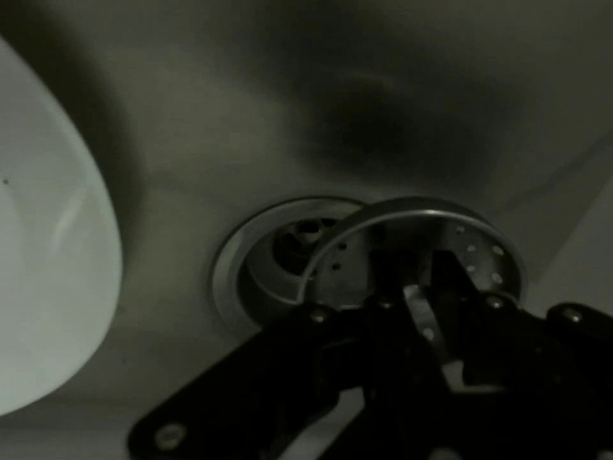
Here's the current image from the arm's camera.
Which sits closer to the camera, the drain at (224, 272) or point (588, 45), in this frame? That's point (588, 45).
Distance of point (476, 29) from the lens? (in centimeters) About 18.1 centimeters.
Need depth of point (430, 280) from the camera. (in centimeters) 17.1 centimeters, roughly.
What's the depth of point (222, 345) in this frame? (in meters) That's 0.274 meters.
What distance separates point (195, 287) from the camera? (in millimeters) 248 millimeters, roughly.
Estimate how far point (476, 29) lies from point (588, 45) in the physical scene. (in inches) Approximately 1.9 inches.
